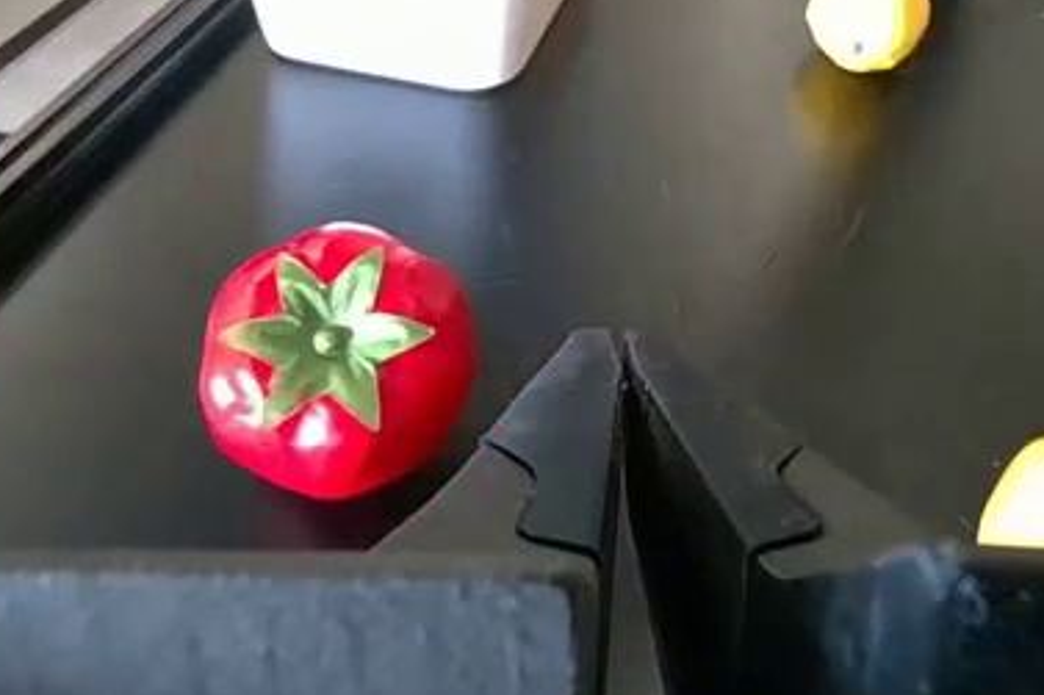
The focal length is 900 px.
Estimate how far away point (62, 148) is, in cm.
34.1
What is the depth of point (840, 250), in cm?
32.4
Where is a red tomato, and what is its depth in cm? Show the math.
Pixel: (336, 369)
Opposite edges: (274, 482), (395, 239)
Size in pixels = sqrt((395 - 274)^2 + (482 - 239)^2) = 271 px
Physical size ≈ 6.5 cm
Distance = focal length * physical size / size in pixels = 900 * 6.5 / 271 = 21.6 cm
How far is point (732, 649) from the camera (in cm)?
6.2
